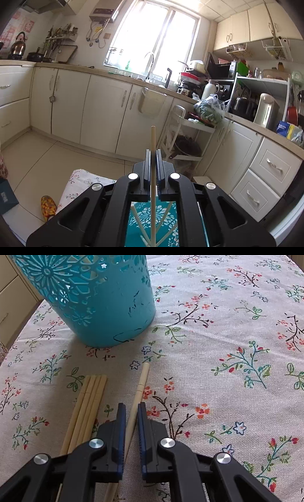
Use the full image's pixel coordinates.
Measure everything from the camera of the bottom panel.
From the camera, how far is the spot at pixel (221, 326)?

15.9 centimetres

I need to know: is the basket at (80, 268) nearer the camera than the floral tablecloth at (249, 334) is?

yes

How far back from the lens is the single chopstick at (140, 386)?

14.4 centimetres

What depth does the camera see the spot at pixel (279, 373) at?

11.9 centimetres

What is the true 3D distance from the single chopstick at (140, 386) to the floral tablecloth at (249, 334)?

11.2 centimetres

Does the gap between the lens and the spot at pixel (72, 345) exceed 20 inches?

no

